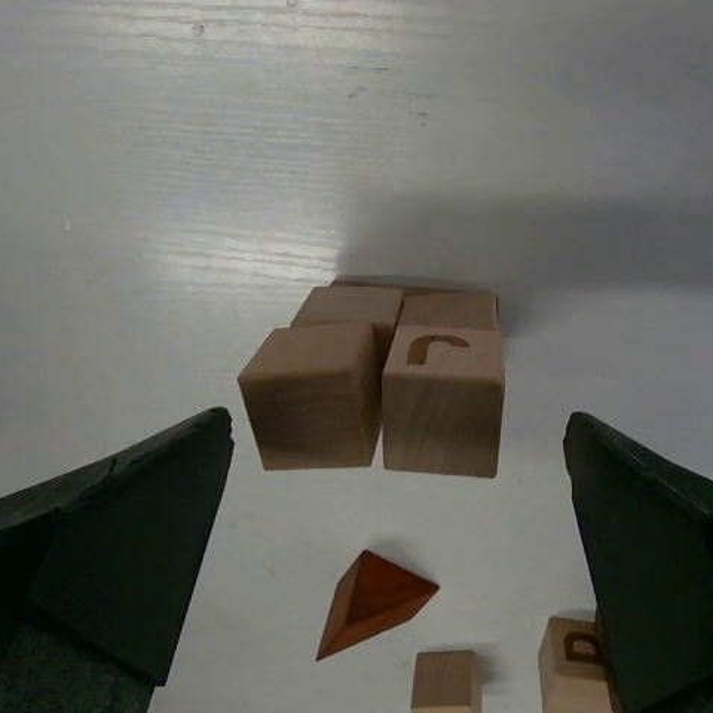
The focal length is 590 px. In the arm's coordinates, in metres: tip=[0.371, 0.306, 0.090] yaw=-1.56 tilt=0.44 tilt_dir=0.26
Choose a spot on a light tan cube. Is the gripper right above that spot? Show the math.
Light tan cube: pixel (308, 382)
Going straight down, the gripper lands at: (396, 426)
Offset right in the image ≈ -0.021 m
Offset up in the image ≈ 0.012 m
Image right, in the arm's axes = (cos(yaw), sin(yaw)) = (cos(-1.56), sin(-1.56)) = (0.011, -1.000)
Image up, in the arm's axes = (-sin(yaw), cos(yaw)) = (1.000, 0.011)
Move = offset right · image right + offset up · image up = -0.021 · (0.011, -1.000) + 0.012 · (1.000, 0.011) = (0.012, 0.021) m
New position = tip + move = (0.371, 0.306) + (0.012, 0.021) = (0.383, 0.327) m
Distance to move = √(0.012² + 0.021²) = 0.024 m
Lined up (within 0.02 m)? 0.024 ≥ 0.02, so no
